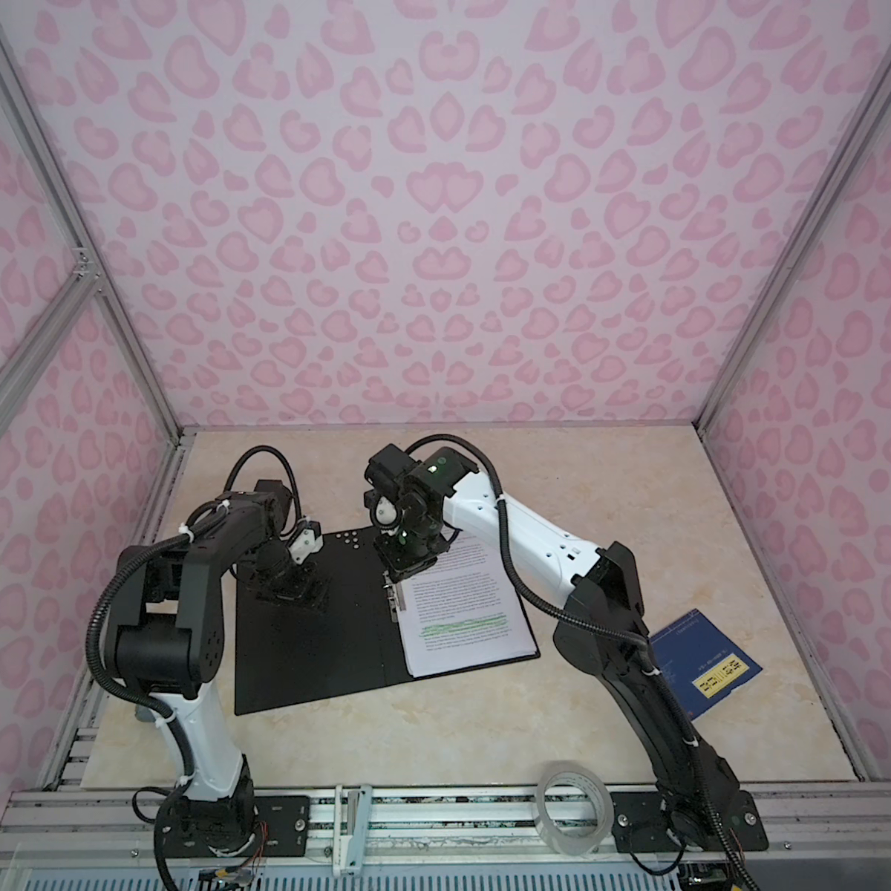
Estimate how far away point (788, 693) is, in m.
0.868
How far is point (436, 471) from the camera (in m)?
0.669
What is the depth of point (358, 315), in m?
1.056
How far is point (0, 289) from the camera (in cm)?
75.9
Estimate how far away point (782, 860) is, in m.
0.735
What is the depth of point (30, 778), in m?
0.812
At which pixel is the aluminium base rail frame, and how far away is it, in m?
(864, 833), 0.747 m
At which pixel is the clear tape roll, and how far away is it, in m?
(605, 808), 0.717 m
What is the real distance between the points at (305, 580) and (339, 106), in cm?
69.8
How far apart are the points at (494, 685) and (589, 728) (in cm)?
15.2
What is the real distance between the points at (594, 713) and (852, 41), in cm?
100.1
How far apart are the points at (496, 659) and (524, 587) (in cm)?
40.3
